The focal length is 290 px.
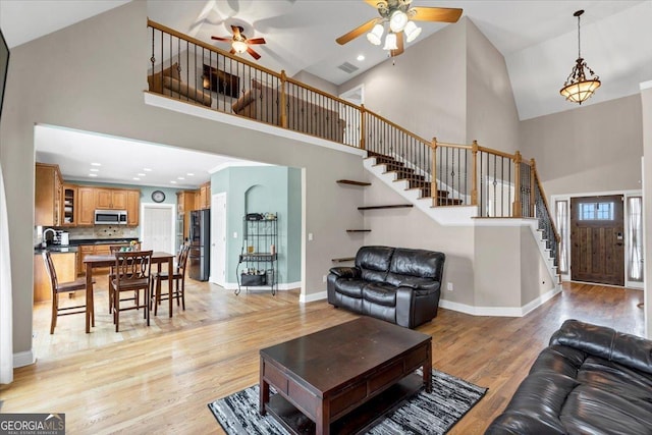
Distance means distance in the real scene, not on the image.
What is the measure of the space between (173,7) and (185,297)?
193 inches

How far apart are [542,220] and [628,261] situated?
2.88 metres

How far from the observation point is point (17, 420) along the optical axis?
2039 millimetres

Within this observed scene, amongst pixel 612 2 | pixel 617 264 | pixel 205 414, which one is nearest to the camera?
pixel 205 414

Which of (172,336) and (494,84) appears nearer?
(172,336)

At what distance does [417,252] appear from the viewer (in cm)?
457

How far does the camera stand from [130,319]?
4.21m

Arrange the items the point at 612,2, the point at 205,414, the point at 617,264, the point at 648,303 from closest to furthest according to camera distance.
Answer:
the point at 205,414 < the point at 648,303 < the point at 612,2 < the point at 617,264

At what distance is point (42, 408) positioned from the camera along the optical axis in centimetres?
222

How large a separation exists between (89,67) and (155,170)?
420 centimetres

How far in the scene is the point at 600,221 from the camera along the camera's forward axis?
6.76 metres

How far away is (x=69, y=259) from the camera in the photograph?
5688mm

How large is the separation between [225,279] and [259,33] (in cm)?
526

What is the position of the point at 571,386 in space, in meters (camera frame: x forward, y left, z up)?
(1.66, -1.40, -0.97)

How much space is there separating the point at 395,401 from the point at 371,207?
13.2 feet

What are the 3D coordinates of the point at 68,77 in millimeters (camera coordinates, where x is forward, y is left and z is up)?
(2990, 2652, 1439)

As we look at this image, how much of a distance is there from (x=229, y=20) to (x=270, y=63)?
1.71 metres

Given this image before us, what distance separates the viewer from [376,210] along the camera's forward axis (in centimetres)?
593

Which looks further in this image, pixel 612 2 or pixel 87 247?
pixel 87 247

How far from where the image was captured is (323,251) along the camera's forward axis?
5484 millimetres

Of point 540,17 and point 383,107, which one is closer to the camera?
point 540,17

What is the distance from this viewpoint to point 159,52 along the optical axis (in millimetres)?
5809

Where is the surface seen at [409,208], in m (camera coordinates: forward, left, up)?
(5.35, -1.53, 0.17)
